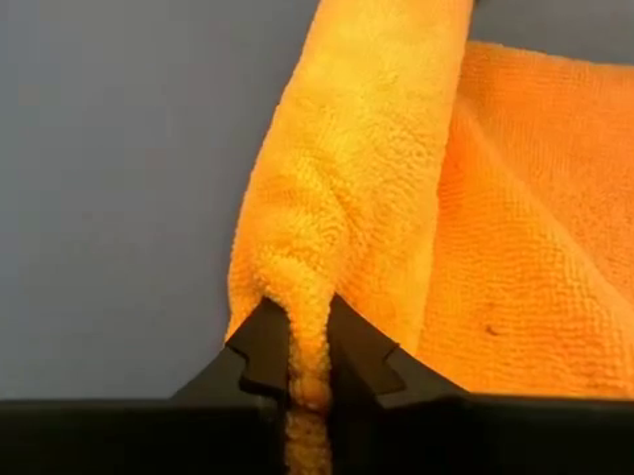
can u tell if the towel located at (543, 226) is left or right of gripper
Right
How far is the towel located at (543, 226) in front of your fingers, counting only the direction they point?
Roughly 0.016 metres
